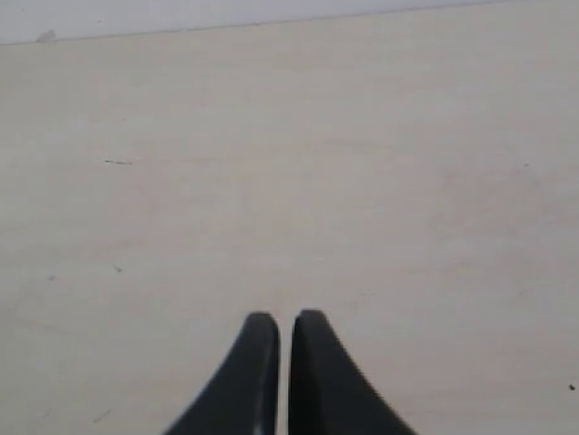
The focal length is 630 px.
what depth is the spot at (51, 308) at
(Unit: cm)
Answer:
36.0 cm
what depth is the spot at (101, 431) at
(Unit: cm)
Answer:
29.8 cm
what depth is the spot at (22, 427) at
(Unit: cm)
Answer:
30.2 cm
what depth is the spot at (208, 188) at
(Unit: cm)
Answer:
43.7 cm
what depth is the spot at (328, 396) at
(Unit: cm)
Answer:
8.7 cm
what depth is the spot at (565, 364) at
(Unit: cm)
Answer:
30.8 cm
